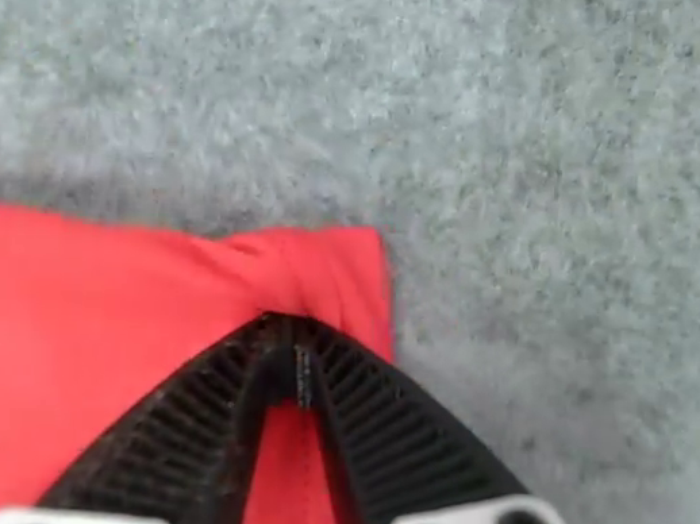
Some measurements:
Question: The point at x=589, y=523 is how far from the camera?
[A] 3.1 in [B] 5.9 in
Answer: B

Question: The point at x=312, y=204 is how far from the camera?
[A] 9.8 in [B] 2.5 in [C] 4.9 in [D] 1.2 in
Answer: C

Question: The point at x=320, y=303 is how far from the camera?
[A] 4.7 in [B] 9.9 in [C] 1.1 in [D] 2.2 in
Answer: A

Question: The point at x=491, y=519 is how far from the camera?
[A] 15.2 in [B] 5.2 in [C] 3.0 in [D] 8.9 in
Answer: C

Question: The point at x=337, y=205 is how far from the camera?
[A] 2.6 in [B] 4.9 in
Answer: B

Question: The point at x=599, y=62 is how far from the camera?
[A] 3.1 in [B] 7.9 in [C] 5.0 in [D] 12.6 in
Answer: C

